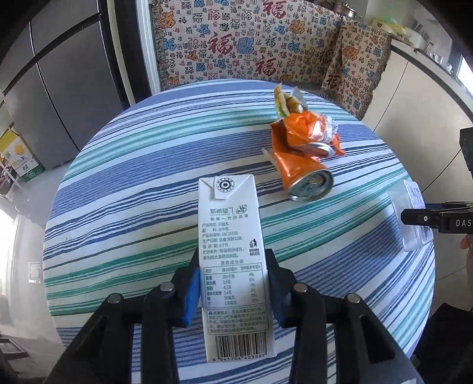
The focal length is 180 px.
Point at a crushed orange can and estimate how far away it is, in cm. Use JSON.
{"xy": [304, 174], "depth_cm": 15.6}
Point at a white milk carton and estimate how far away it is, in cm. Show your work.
Position in the image: (233, 266)
Edge pixels: (200, 271), (266, 265)
Apparent span = √((266 − 200)² + (271 − 265)²) = 66 px
Physical span ≈ 3.8 cm
Distance = focal length × physical span / apparent span = 180 × 3.8 / 66 = 10.4 cm
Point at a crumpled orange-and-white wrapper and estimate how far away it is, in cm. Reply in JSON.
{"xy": [307, 130], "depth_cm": 18.7}
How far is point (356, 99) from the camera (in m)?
0.675
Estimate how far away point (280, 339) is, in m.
0.121
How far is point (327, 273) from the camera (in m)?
0.155
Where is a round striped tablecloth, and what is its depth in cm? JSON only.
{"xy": [133, 177], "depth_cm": 19.7}
